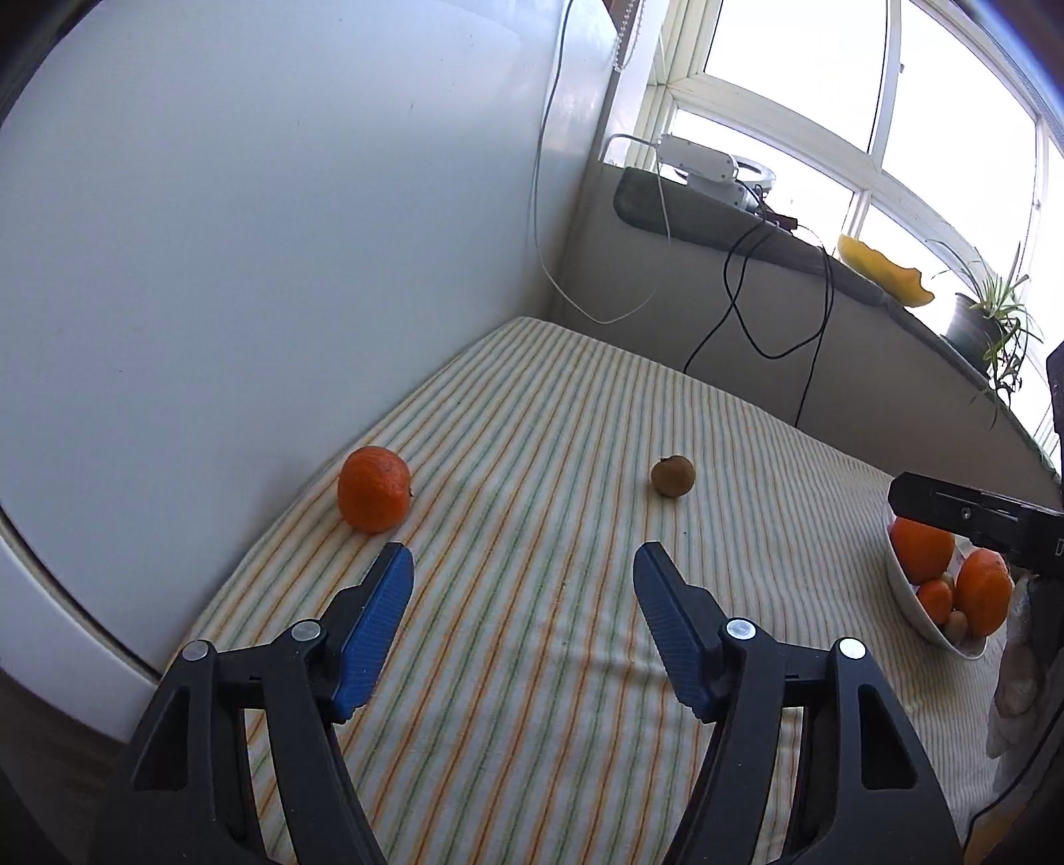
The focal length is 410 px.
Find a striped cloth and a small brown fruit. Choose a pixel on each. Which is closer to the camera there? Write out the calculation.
Striped cloth: at (532, 665), depth ~ 14.1 cm
Small brown fruit: at (673, 476), depth ~ 23.0 cm
Comparison: 14.1 < 23.0
Answer: striped cloth
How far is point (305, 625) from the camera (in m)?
0.07
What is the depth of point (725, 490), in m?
0.26
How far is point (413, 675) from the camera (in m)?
0.13
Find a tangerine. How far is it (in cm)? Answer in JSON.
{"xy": [373, 489], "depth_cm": 16.4}
